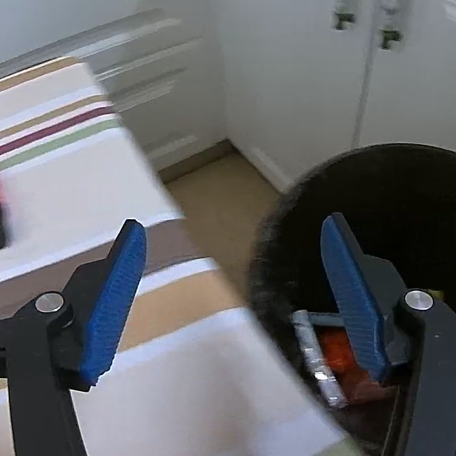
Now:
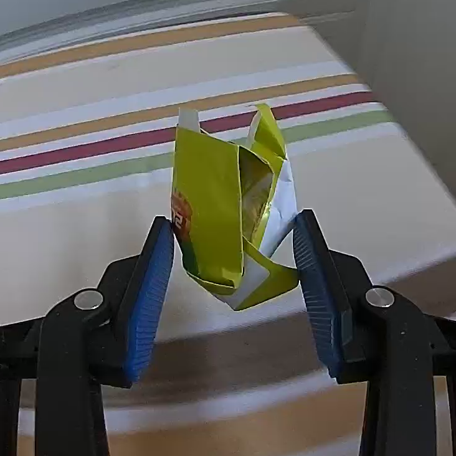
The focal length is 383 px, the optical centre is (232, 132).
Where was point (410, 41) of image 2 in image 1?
[256, 52]
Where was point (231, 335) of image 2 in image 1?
out of view
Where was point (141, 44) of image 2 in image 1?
out of view
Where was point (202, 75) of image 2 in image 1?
out of view
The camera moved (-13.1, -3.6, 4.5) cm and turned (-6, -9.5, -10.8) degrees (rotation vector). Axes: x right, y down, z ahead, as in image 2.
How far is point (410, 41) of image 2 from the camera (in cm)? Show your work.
Same point in image 1: (256, 52)
Lens distortion: too large to triangulate
Depth by eye ≈ 63.9 cm
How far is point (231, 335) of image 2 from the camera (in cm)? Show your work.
Same point in image 1: out of view, so can't triangulate
Depth by eye ≈ 14.0 cm
